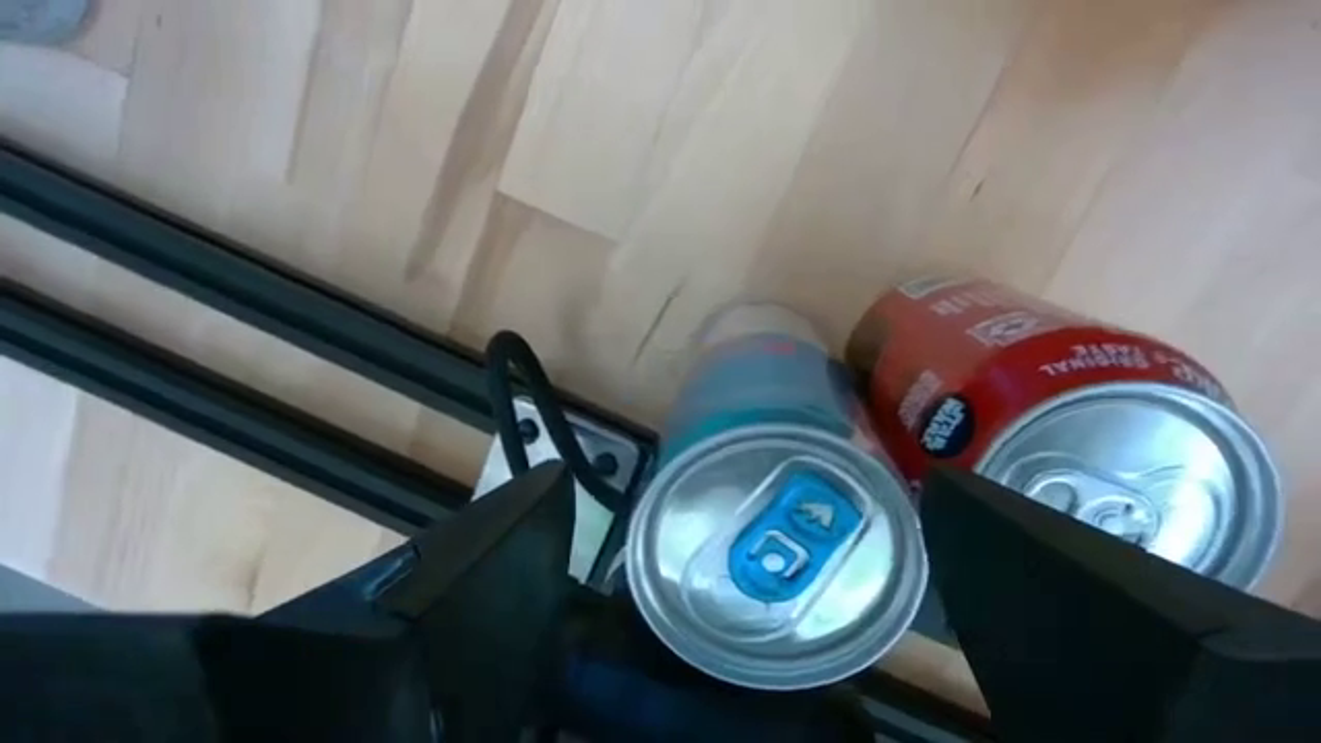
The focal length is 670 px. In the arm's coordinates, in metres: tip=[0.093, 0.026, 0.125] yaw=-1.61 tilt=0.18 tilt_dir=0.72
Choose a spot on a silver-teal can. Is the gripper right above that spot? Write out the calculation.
Silver-teal can: at (775, 539)
Spot straight below the gripper: (730, 479)
Gap right in the picture ≈ 0.008 m
Gap up in the picture ≈ -0.011 m
Picture right, in the arm's axes = (cos(yaw), sin(yaw)) = (cos(-1.61), sin(-1.61)) = (-0.039, -0.999)
Picture up, in the arm's axes = (-sin(yaw), cos(yaw)) = (0.999, -0.039)
Move = gap right × picture right + gap up × picture up = 0.008 × (-0.039, -0.999) + (-0.011) × (0.999, -0.039) = (-0.011, -0.008) m
Goal = tip + move = (0.093, 0.026) + (-0.011, -0.008) = (0.082, 0.018) m
Distance to move = √((-0.011)² + (-0.008)²) = 0.014 m
Lined up (within 0.02 m)? 0.014 < 0.02, so yes
